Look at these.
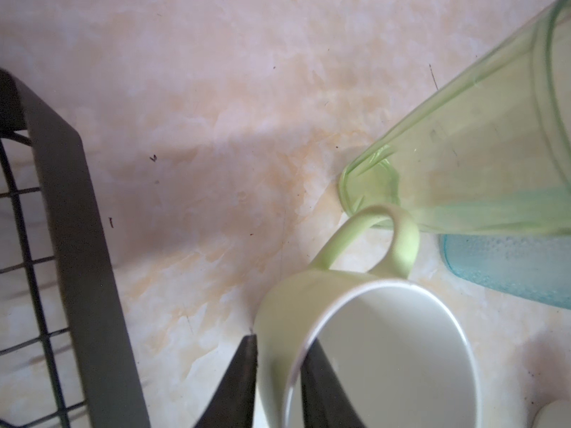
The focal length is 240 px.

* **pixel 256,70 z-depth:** 19.8 cm.
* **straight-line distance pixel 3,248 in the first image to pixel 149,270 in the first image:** 7.6 cm.
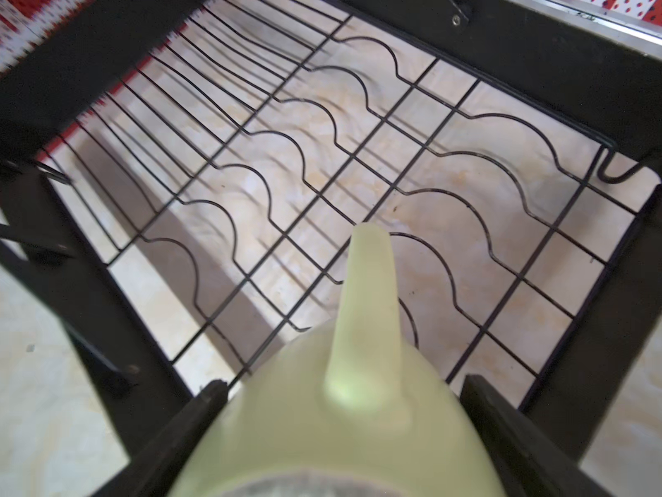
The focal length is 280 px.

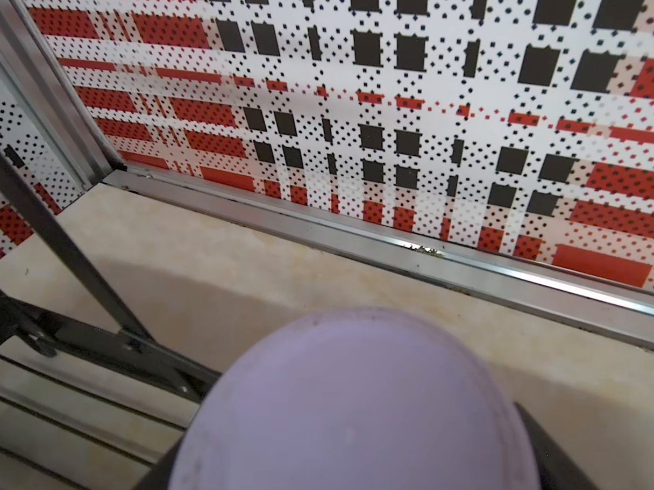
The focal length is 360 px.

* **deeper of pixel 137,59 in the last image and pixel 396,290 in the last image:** Pixel 137,59 in the last image.
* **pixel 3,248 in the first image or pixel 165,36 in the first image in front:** Pixel 3,248 in the first image.
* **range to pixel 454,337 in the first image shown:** 10.0 cm.
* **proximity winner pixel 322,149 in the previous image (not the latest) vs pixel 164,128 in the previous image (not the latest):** Pixel 322,149 in the previous image (not the latest).
